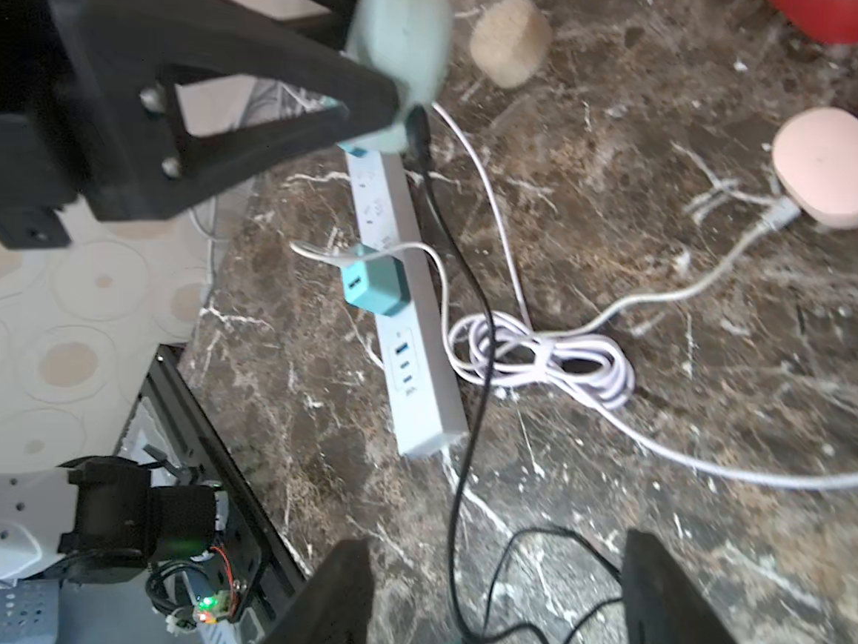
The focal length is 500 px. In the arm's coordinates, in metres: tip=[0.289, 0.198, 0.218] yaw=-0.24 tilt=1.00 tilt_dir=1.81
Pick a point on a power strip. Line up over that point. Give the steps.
Power strip: pixel (430, 419)
Where the gripper would land: (736, 523)
Error right in the picture ≈ -0.181 m
Error up in the picture ≈ 0.055 m
Picture right, in the arm's axes = (cos(yaw), sin(yaw)) = (cos(-0.24), sin(-0.24)) = (0.971, -0.238)
Picture up, in the arm's axes = (-sin(yaw), cos(yaw)) = (0.238, 0.971)
Move = error right × picture right + error up × picture up = -0.181 × (0.971, -0.238) + 0.055 × (0.238, 0.971) = (-0.163, 0.096) m
New position = tip + move = (0.289, 0.198) + (-0.163, 0.096) = (0.126, 0.294) m
Distance to move = √((-0.163)² + 0.096²) = 0.189 m
Lined up already (within 0.02 m)? 0.189 ≥ 0.02, so no
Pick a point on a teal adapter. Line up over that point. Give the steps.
Teal adapter: pixel (375, 280)
Where the gripper would land: (736, 523)
Error right in the picture ≈ -0.205 m
Error up in the picture ≈ 0.143 m
Picture right, in the arm's axes = (cos(yaw), sin(yaw)) = (cos(-0.24), sin(-0.24)) = (0.971, -0.238)
Picture up, in the arm's axes = (-sin(yaw), cos(yaw)) = (0.238, 0.971)
Move = error right × picture right + error up × picture up = -0.205 × (0.971, -0.238) + 0.143 × (0.238, 0.971) = (-0.165, 0.188) m
New position = tip + move = (0.289, 0.198) + (-0.165, 0.188) = (0.124, 0.386) m
Distance to move = √((-0.165)² + 0.188²) = 0.250 m
Lined up already (within 0.02 m)? 0.250 ≥ 0.02, so no
